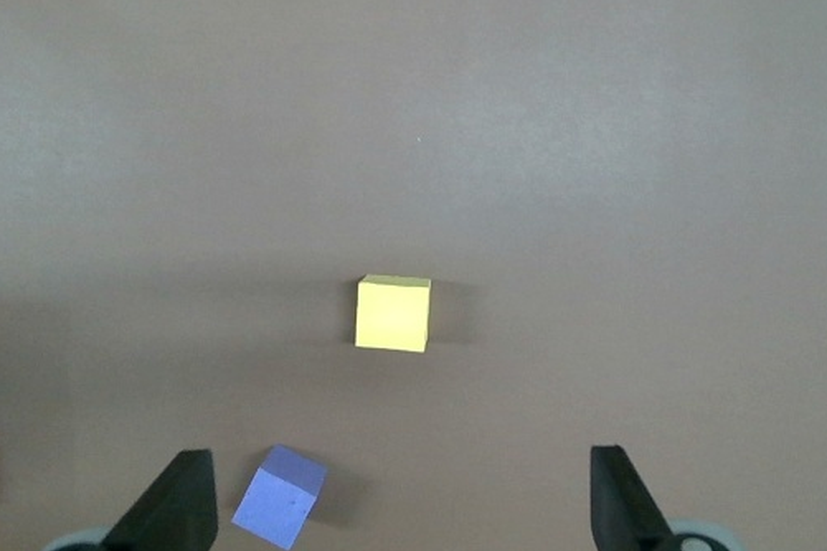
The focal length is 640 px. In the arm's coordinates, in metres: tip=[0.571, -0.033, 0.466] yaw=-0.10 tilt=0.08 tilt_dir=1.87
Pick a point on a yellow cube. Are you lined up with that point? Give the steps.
Yellow cube: at (393, 302)
Spot straight below the gripper: (445, 263)
Error right in the image ≈ -0.046 m
Error up in the image ≈ -0.029 m
Image right, in the arm's axes = (cos(yaw), sin(yaw)) = (cos(-0.10), sin(-0.10)) = (0.995, -0.100)
Image up, in the arm's axes = (-sin(yaw), cos(yaw)) = (0.100, 0.995)
Move = error right × image right + error up × image up = -0.046 × (0.995, -0.100) + (-0.029) × (0.100, 0.995) = (-0.049, -0.024) m
New position = tip + move = (0.571, -0.033) + (-0.049, -0.024) = (0.522, -0.057) m
Length of the move = √((-0.049)² + (-0.024)²) = 0.055 m
Lined up (within 0.02 m)? 0.055 ≥ 0.02, so no
